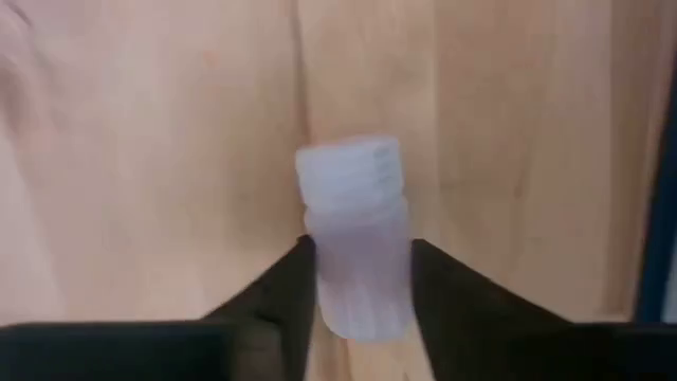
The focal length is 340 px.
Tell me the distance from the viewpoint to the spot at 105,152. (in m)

roughly 0.111m

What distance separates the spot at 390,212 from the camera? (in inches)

roughly 4.2in

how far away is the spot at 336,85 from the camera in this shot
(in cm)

roughly 11.7cm

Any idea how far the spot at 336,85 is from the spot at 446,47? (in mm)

roughly 42mm

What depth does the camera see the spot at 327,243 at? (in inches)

roughly 4.1in

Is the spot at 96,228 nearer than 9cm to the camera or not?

no

